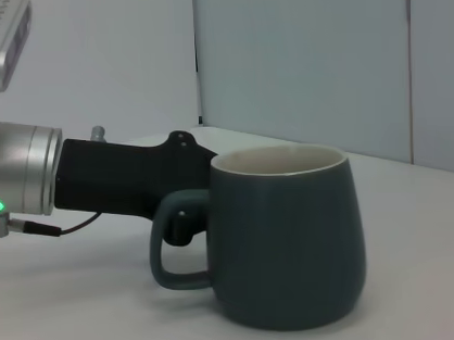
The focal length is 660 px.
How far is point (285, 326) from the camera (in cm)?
36.0
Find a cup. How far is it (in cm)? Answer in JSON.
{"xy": [286, 240], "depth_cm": 35.7}
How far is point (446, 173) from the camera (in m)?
0.654
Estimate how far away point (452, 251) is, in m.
0.456
